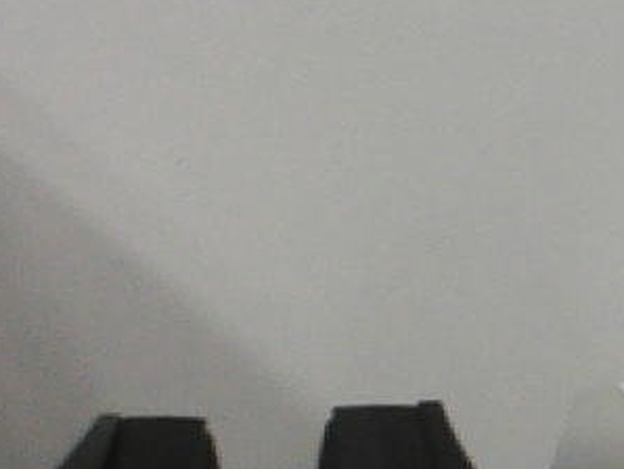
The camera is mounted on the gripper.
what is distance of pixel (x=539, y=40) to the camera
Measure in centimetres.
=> Depth: 66.4 centimetres.
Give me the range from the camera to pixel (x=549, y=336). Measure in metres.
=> Depth: 0.725 metres.
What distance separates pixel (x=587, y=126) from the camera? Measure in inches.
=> The depth is 26.9 inches.
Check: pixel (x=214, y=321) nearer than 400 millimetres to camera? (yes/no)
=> No
